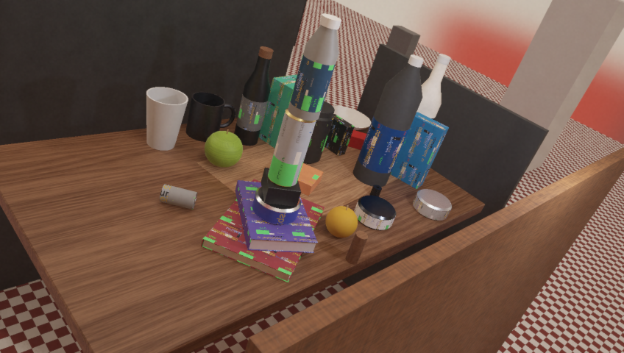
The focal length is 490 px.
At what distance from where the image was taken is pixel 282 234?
2.775 feet

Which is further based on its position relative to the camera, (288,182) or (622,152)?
(622,152)

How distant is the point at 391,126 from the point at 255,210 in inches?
15.61

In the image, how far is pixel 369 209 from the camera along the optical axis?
1.010 meters

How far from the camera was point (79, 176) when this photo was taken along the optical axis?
0.897 metres

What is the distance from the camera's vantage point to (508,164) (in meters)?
1.324

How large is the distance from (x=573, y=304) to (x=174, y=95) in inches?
77.00

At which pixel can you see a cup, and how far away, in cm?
[164,116], 99.8 cm

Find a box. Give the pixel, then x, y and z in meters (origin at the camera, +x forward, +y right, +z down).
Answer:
(339, 135), at (1.239, 0.070, -0.103)

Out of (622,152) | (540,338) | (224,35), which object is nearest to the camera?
(622,152)

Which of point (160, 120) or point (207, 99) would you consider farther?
point (207, 99)

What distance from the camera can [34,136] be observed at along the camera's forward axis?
1.226 meters

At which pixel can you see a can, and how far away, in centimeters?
(374,212), 100.6 centimeters

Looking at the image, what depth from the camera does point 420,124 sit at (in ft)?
3.829

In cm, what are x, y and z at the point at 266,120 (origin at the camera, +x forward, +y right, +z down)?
(119.0, -11.0, -13.5)

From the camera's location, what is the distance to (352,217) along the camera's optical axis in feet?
3.062

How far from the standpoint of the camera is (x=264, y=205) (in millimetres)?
849

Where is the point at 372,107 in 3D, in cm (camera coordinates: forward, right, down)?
(161.1, 20.0, -22.9)

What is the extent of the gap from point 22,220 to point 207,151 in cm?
36.9

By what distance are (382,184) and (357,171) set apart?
2.64 inches
